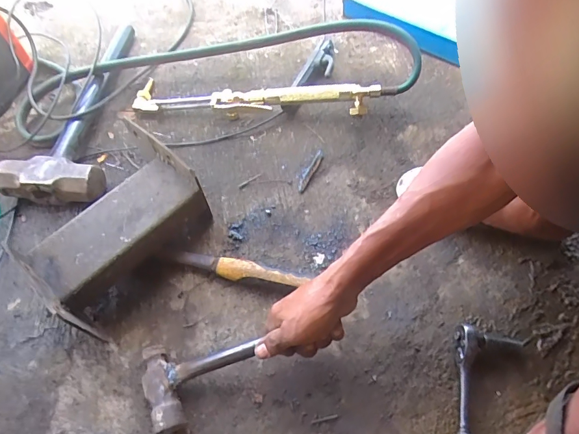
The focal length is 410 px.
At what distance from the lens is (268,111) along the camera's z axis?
27.06 inches

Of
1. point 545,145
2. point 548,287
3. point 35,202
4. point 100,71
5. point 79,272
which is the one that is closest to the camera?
point 545,145

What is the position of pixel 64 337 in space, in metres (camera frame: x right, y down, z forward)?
(-0.316, 0.169, 0.559)

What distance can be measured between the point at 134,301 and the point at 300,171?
32.4 cm

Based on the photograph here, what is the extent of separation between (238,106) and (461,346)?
486mm

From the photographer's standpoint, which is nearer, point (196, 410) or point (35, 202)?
point (196, 410)

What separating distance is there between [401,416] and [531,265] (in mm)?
279

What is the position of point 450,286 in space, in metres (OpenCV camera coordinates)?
(0.226, 0.097, 0.576)

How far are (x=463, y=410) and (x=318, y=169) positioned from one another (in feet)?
1.280

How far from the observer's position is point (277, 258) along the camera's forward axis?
604 mm

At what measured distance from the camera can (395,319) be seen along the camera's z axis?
56.0 cm

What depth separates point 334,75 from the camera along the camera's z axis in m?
0.733

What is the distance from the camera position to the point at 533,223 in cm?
53.9

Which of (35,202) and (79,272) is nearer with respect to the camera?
(79,272)

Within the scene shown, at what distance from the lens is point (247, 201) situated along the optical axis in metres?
0.647

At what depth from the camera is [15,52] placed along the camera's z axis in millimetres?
734

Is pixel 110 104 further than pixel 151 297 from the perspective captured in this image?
Yes

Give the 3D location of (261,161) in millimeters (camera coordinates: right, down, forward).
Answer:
(-48, -94, 681)

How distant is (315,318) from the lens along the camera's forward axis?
43.0 centimetres

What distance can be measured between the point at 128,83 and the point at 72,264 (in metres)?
0.420

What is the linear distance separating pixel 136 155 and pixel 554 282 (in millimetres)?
676

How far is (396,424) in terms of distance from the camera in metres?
0.503

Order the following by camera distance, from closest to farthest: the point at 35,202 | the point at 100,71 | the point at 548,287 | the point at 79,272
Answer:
1. the point at 79,272
2. the point at 548,287
3. the point at 35,202
4. the point at 100,71
